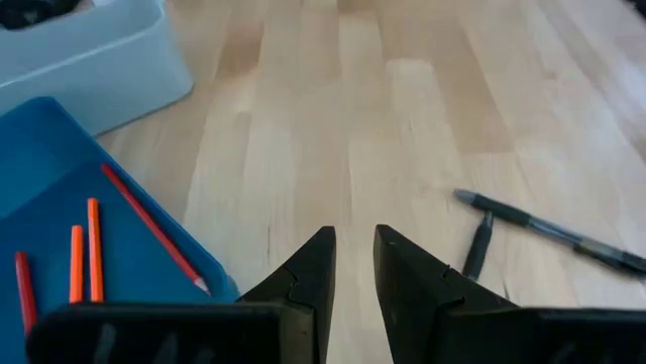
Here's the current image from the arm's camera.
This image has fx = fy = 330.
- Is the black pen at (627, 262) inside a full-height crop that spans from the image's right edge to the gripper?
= yes
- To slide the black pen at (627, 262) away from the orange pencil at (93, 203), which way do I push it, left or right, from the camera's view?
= right
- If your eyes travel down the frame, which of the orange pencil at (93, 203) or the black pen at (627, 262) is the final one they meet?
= the black pen
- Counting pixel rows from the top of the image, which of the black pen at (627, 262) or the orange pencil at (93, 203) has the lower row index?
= the orange pencil
